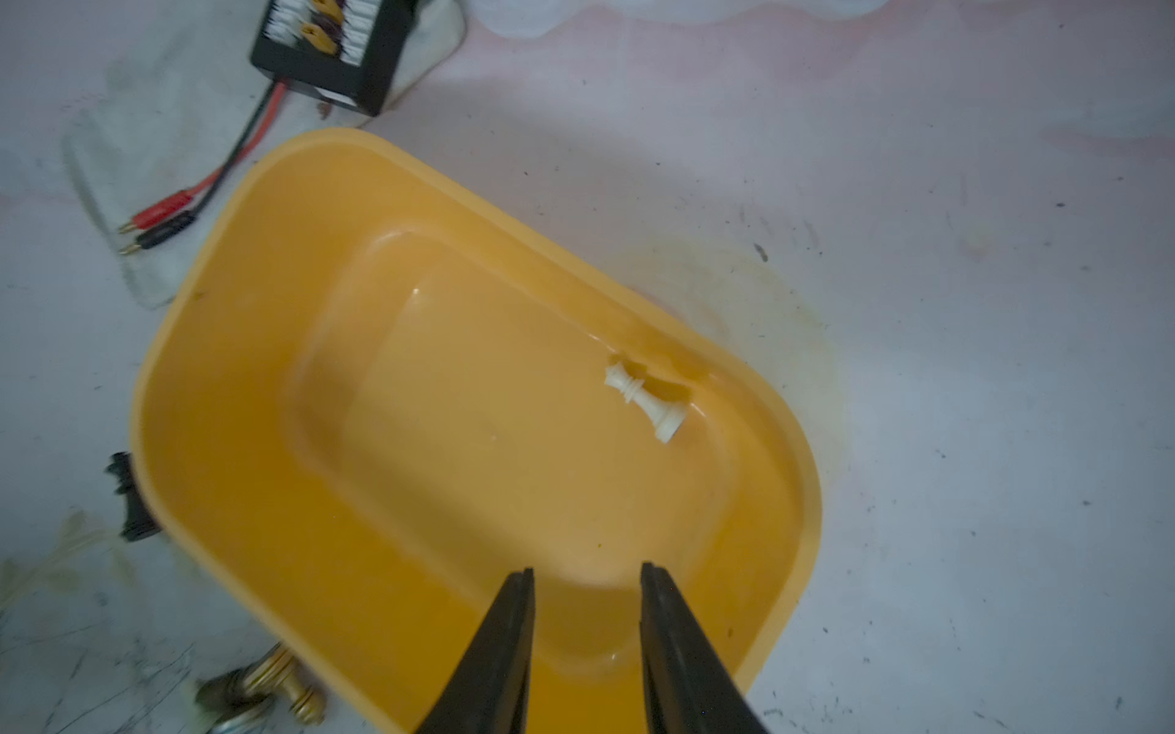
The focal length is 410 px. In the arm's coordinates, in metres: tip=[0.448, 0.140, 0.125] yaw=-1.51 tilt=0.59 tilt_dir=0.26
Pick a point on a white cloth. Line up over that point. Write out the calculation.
White cloth: pixel (141, 146)
Going straight down, the gripper lands at: (611, 500)
Gap right in the image: about -0.273 m
Gap up in the image: about 0.178 m
Image right, in the arm's axes = (cos(yaw), sin(yaw)) = (cos(-1.51), sin(-1.51)) = (0.061, -0.998)
Image up, in the arm's axes = (-sin(yaw), cos(yaw)) = (0.998, 0.061)
Move = gap right * image right + gap up * image up = -0.273 * (0.061, -0.998) + 0.178 * (0.998, 0.061) = (0.161, 0.283) m
New position = tip + move = (0.448, 0.140) + (0.161, 0.283) = (0.609, 0.423) m
Length of the move = sqrt(0.161^2 + 0.283^2) = 0.326 m
Lined up to begin with (within 0.02 m)? 0.326 >= 0.02, so no
